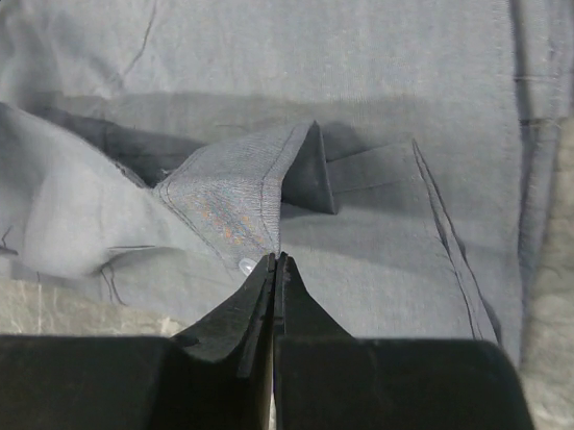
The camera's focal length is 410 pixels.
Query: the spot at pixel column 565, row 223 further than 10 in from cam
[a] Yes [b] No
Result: [b] No
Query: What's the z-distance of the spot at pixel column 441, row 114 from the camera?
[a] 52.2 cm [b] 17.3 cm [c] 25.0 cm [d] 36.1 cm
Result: [b] 17.3 cm
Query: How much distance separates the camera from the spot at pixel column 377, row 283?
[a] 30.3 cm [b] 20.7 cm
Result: [b] 20.7 cm
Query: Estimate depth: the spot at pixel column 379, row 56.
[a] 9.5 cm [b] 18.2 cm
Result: [b] 18.2 cm
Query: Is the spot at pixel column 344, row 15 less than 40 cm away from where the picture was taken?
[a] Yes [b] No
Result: [a] Yes
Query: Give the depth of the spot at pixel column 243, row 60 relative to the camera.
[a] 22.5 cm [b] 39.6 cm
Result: [a] 22.5 cm
